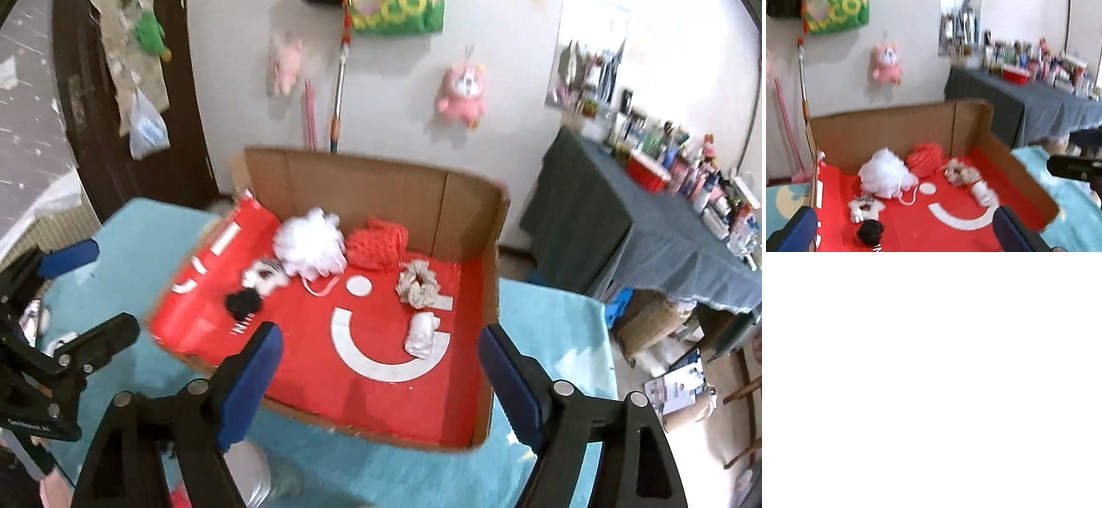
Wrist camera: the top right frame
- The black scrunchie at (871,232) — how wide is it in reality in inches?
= 1.3
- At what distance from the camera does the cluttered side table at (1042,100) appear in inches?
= 31.7
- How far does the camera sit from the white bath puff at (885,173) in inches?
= 13.8
